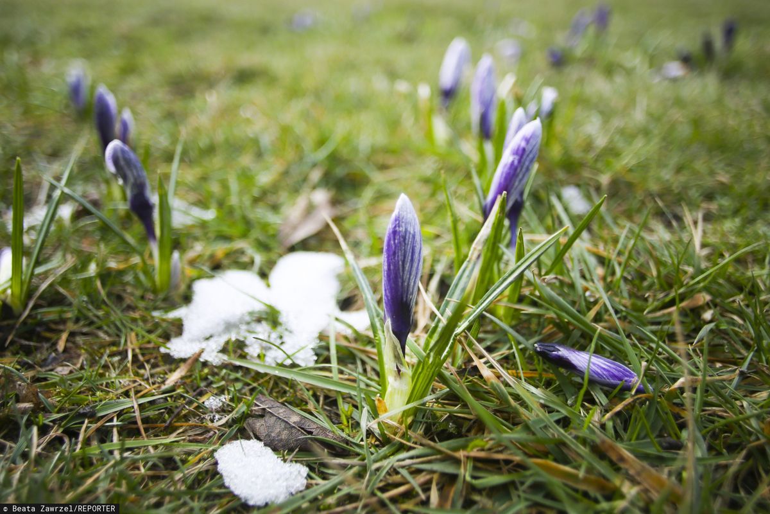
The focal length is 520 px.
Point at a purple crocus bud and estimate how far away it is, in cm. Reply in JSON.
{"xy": [401, 268], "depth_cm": 13.7}
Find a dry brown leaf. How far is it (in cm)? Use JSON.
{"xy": [286, 428], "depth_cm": 15.4}
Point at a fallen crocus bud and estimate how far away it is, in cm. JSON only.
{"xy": [591, 363], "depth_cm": 15.0}
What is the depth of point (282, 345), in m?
0.19
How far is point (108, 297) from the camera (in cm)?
20.3
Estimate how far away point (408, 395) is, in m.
0.15
